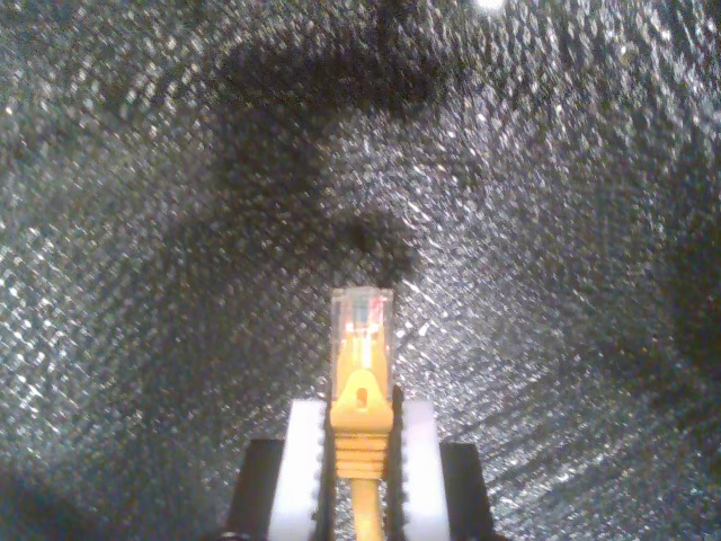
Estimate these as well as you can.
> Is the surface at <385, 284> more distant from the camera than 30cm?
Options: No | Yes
Yes
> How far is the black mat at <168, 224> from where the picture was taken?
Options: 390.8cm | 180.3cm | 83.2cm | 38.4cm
38.4cm
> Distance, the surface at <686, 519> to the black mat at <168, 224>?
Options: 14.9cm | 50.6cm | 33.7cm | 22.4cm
33.7cm
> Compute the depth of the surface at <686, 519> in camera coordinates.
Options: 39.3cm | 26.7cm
39.3cm
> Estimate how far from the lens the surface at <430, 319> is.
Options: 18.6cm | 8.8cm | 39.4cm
39.4cm
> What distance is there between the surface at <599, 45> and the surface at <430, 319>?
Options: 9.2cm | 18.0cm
18.0cm
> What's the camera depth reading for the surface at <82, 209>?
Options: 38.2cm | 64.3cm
38.2cm
